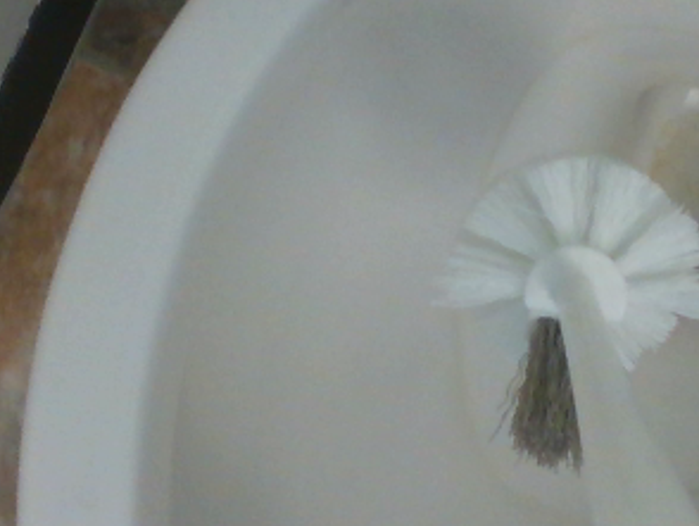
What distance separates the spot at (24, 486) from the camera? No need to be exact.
488mm.

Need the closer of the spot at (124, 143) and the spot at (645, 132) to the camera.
The spot at (124, 143).

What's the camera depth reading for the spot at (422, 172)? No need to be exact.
609mm.

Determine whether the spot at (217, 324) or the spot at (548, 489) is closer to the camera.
The spot at (217, 324).

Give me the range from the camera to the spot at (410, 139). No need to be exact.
595mm.

